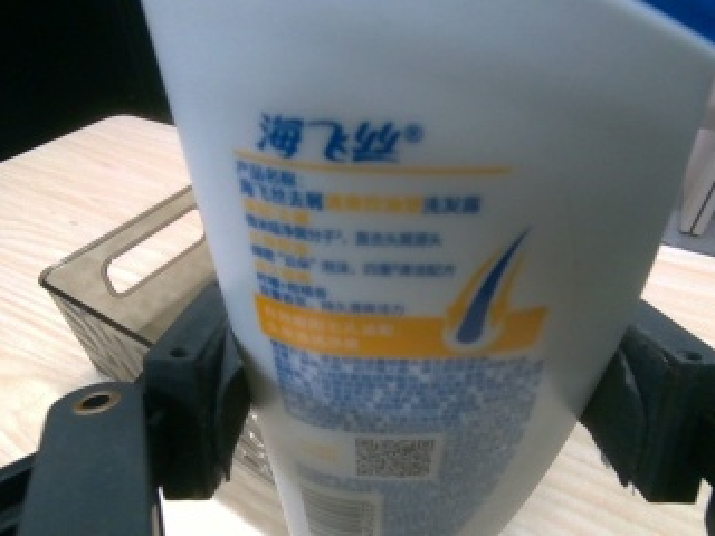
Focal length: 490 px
Along the camera's viewing axis, the surface at x=184, y=416 is 0.067 metres out.
Along the camera's viewing axis, the surface at x=208, y=311 is 0.078 metres out.
Along the camera's viewing axis, the bottle located at x=427, y=249 is 0.045 metres out.
Along the camera's viewing axis, the surface at x=293, y=219 is 0.045 metres out.
Along the camera's viewing axis, the surface at x=59, y=94 is 1.135 metres out.
Along the camera's viewing axis, the surface at x=34, y=278 is 0.392 metres out.
The camera is separated from the surface at x=135, y=240 by 0.310 metres.
The camera sees the surface at x=492, y=414 at a depth of 0.061 metres.
